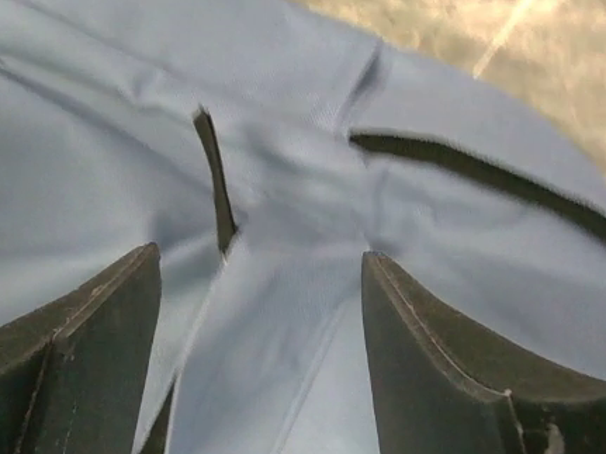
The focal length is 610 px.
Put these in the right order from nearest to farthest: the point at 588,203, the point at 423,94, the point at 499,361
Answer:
the point at 499,361
the point at 588,203
the point at 423,94

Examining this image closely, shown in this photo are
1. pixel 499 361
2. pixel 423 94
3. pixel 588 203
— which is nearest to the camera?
pixel 499 361

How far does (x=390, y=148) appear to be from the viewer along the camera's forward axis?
0.685 ft

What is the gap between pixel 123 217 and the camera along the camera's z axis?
8.12 inches

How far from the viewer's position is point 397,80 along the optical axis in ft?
0.763

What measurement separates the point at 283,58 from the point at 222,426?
0.443ft

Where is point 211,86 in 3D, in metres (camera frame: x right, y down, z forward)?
(-0.033, -0.051, 0.217)

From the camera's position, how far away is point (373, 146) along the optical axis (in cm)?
21.0

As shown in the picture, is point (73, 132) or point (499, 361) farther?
point (73, 132)

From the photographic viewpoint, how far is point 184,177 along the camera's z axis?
8.28 inches

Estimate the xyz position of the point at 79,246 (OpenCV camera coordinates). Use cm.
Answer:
(-7.8, 0.7, 21.0)

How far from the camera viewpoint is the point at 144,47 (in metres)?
0.218

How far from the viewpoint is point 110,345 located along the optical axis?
4.17 inches

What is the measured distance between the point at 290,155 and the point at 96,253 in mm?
75

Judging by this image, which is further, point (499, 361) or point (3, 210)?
point (3, 210)

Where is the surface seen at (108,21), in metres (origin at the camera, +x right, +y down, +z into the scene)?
(-0.072, -0.076, 0.219)

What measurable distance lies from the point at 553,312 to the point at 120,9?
0.186m

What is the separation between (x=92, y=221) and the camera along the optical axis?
0.208 meters

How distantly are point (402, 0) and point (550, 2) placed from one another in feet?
0.223

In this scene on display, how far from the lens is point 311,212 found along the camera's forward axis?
0.683 ft

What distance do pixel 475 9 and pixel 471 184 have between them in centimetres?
12.3

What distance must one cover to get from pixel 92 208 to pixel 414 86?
127 millimetres
